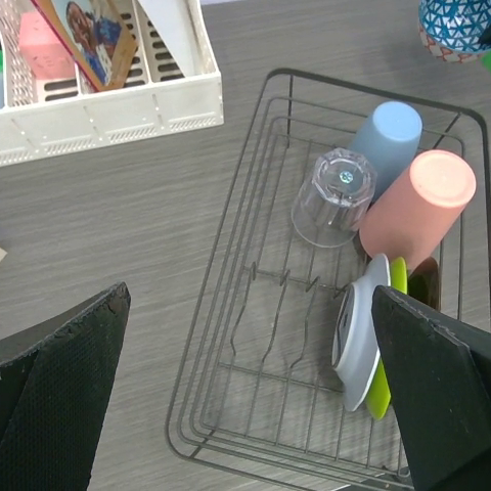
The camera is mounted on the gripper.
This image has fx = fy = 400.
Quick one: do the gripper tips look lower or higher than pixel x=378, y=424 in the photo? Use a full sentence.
In the photo, the gripper tips appear higher than pixel x=378, y=424.
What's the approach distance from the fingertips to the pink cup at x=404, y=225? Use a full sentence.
The fingertips would come level with the pink cup at x=404, y=225 after a forward move of 18.1 centimetres.
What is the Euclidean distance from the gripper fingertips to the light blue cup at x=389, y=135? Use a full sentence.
From the end effector fingertips to the light blue cup at x=389, y=135 it is 30.8 centimetres.
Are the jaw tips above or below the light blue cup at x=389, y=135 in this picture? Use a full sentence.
In the picture, the jaw tips are below the light blue cup at x=389, y=135.
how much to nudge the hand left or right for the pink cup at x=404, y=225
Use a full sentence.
The TCP must translate sideways to align with the pink cup at x=404, y=225, by 14.1 centimetres right.
